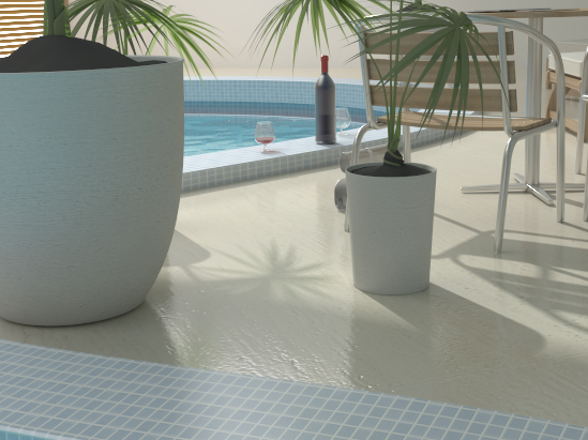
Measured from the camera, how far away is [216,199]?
3840 mm

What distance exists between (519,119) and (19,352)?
1.99m

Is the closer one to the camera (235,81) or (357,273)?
(357,273)

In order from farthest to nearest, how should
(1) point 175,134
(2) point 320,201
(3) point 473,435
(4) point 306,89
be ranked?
(4) point 306,89 → (2) point 320,201 → (1) point 175,134 → (3) point 473,435

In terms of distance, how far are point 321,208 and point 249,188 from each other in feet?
1.65

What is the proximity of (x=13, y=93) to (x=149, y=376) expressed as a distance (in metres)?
0.73

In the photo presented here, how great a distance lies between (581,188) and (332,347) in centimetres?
206

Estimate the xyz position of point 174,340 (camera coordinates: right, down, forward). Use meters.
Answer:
(-0.29, 0.29, 2.26)

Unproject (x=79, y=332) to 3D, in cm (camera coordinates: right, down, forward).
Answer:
(-53, 28, 233)

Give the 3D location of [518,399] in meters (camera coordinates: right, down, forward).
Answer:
(0.44, 0.35, 1.92)

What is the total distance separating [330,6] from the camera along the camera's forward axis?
111 inches

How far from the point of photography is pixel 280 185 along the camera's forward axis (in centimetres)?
410

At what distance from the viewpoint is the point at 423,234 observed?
2563mm

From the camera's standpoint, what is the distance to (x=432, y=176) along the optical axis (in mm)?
2541

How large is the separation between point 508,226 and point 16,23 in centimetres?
948

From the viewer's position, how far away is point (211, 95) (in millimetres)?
8828

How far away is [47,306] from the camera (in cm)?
230

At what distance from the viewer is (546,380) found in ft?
6.59

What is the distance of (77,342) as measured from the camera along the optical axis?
226 centimetres

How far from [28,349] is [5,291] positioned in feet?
1.13

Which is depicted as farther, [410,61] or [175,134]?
[175,134]

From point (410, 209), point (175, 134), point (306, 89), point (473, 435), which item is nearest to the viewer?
point (473, 435)

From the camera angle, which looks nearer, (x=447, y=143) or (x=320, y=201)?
(x=320, y=201)
